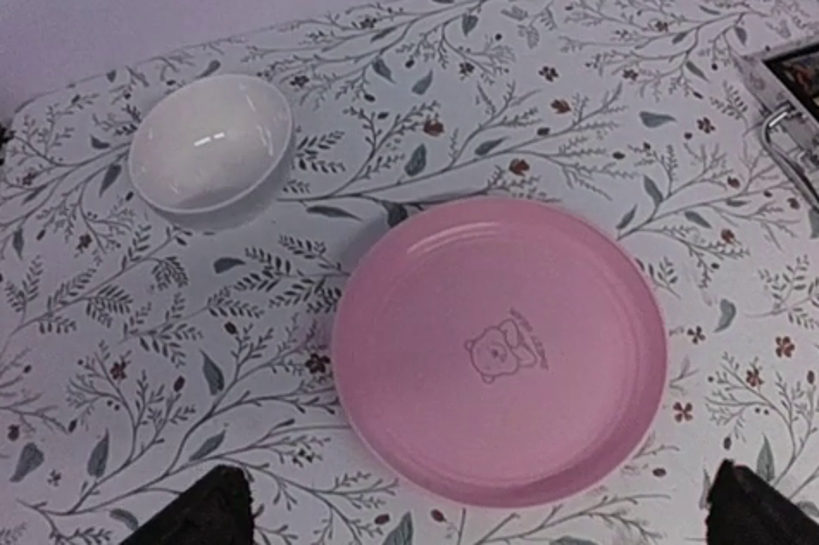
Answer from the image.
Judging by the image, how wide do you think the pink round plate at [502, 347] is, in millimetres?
196

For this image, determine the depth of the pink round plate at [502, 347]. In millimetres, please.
350

